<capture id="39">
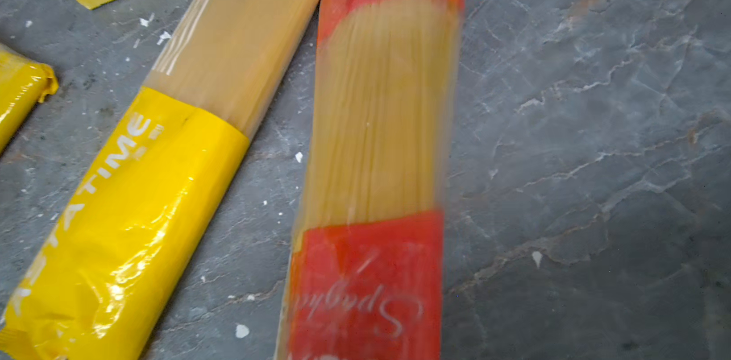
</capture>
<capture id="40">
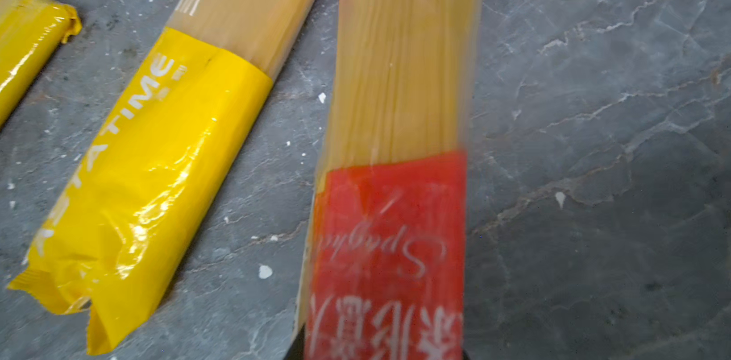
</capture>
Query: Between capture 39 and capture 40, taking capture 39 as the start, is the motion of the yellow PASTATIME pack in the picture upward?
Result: Yes
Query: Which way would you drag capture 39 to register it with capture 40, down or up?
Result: Up
